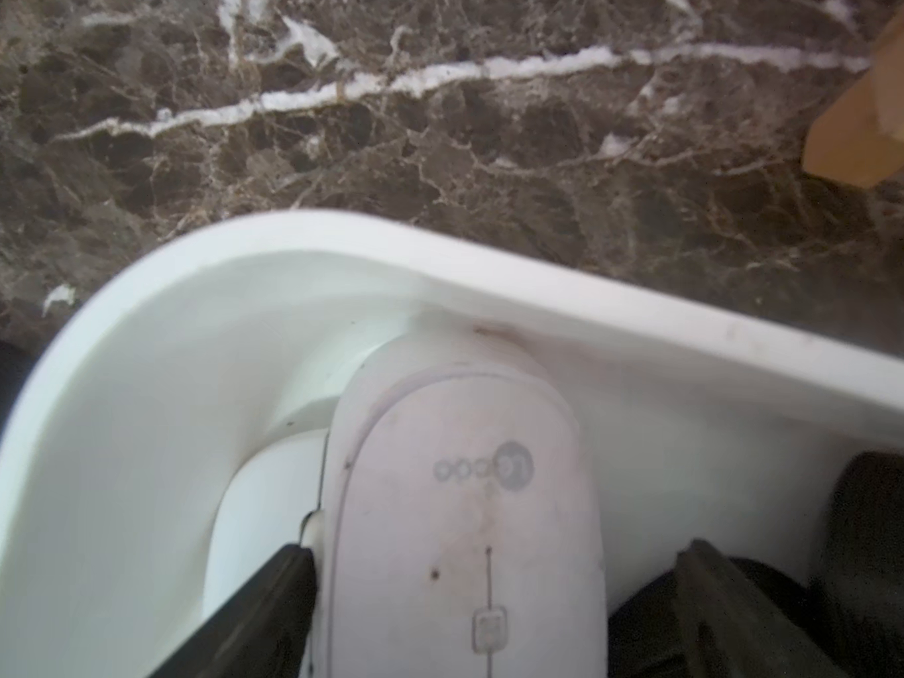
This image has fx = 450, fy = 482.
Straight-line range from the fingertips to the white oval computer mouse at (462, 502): 2.8 cm.
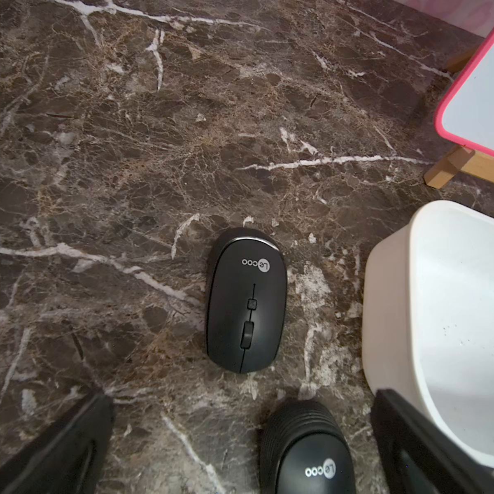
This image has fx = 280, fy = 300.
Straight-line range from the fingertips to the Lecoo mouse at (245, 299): 9.2 cm.
